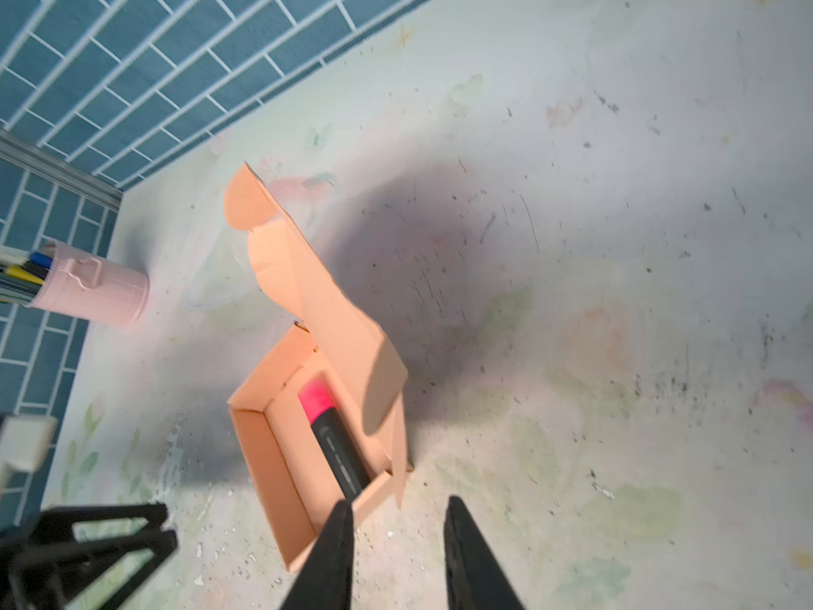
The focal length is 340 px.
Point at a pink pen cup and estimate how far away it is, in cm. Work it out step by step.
Pixel: (92, 288)
Edge pixels: (83, 318), (101, 258)
Span in pixels = √((101 − 83)² + (318 − 258)²) = 63 px
True span ≈ 8.6 cm
Distance = focal length × true span / span in pixels = 340 × 8.6 / 63 = 46.4 cm
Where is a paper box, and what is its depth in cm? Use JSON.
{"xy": [288, 492], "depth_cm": 30.5}
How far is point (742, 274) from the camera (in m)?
0.205
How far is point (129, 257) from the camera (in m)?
0.630
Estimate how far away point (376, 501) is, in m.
0.254
